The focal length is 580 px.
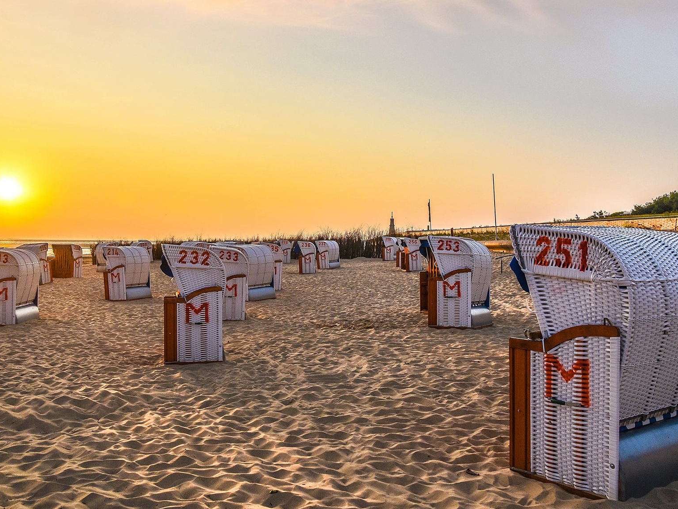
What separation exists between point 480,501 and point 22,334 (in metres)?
8.51

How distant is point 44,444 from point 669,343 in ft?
13.9

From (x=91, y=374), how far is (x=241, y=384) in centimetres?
187

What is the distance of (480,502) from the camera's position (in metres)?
3.21

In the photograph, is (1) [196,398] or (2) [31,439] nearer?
(2) [31,439]

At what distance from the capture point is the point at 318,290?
55.2 ft

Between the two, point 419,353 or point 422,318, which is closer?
point 419,353

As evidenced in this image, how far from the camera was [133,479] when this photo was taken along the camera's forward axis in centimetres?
357

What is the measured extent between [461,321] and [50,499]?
706 centimetres

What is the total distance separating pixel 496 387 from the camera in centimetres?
562

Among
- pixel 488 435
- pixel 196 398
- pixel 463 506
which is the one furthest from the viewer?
pixel 196 398

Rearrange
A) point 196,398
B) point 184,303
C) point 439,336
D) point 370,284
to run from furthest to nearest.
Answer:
point 370,284, point 439,336, point 184,303, point 196,398

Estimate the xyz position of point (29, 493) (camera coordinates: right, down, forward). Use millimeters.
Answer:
(-1820, 1405, 3309)

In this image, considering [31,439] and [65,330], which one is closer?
[31,439]

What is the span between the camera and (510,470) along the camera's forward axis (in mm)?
3622

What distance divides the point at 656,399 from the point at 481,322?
6.18 m

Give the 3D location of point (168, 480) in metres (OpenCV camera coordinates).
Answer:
(-1.06, 1.41, 3.55)

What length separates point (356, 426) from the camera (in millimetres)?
4674

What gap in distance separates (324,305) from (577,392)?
1025 cm

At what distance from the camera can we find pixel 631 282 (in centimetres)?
289

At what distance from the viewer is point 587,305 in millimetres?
3091

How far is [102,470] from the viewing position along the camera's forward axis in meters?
3.71

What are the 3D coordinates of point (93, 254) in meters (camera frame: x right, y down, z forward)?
(-14.57, 0.03, 33.54)
